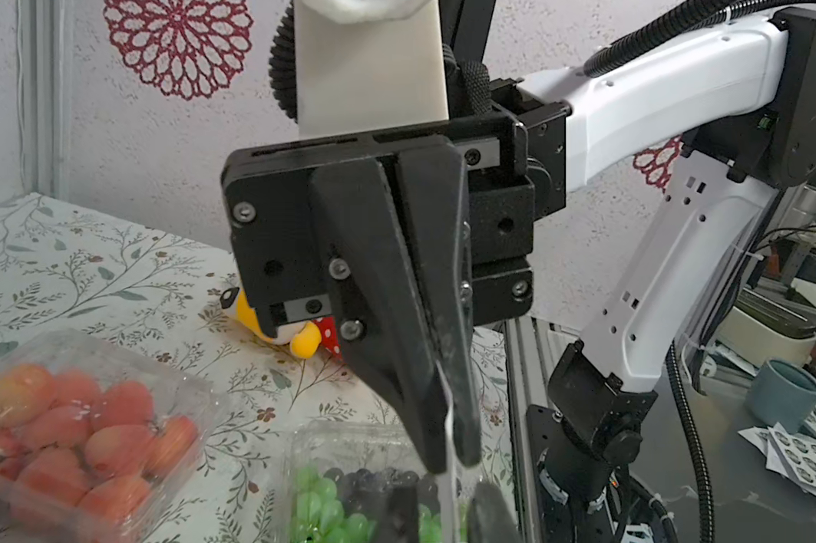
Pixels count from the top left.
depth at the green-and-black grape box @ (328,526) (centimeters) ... 37
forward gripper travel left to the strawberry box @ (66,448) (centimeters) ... 19
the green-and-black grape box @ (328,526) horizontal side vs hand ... left
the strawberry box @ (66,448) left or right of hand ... left
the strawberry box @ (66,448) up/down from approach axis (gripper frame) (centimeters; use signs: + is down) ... +21
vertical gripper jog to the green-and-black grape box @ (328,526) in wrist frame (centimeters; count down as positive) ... +27
